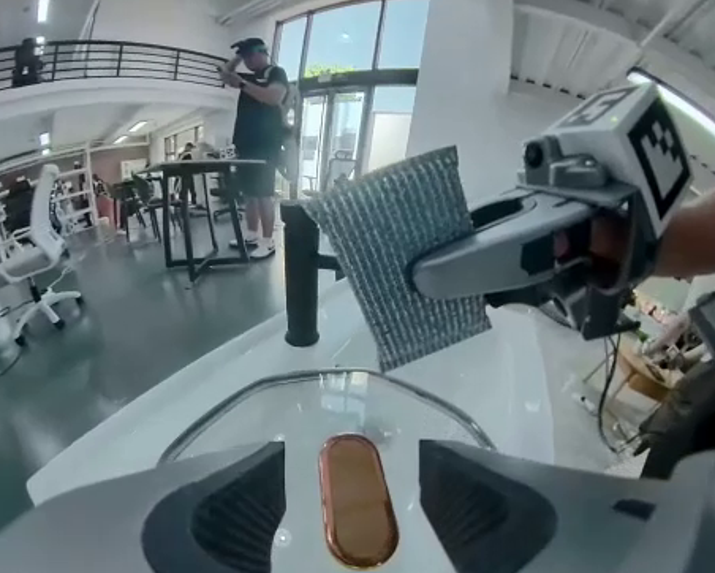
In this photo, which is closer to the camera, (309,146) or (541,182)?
(541,182)

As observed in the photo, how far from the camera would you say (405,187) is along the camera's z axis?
0.13 metres

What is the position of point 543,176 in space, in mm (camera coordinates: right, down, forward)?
(124, -78, 132)

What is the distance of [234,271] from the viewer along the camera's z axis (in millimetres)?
1785

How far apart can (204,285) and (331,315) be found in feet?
5.20

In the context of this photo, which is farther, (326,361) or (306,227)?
(326,361)

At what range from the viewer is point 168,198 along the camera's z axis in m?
1.47

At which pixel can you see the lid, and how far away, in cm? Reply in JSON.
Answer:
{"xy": [318, 401], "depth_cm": 23.5}

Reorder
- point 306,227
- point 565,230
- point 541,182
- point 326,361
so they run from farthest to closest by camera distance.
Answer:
1. point 326,361
2. point 306,227
3. point 541,182
4. point 565,230

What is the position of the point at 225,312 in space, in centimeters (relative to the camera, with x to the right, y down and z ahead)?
(-80.7, 14.3, 132.6)

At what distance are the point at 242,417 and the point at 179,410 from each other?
0.230ft

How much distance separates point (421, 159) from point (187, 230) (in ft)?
5.84

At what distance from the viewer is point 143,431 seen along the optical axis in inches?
6.09

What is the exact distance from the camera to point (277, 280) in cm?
173.1

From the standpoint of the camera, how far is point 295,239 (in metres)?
0.26

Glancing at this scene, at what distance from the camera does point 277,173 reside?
1879 mm

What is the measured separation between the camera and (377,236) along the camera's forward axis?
13.6 cm

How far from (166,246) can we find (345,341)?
6.689ft

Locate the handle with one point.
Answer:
(356, 499)
